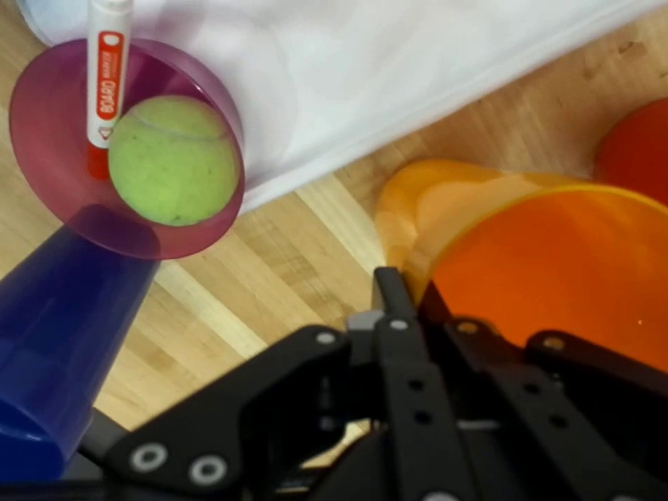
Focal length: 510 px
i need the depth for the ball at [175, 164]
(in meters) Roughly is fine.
0.23 m

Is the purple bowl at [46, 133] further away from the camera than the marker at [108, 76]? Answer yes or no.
Yes

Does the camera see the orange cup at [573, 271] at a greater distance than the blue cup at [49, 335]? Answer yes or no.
No

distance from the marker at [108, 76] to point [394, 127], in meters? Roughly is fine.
0.14 m

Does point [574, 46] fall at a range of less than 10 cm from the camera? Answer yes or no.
No

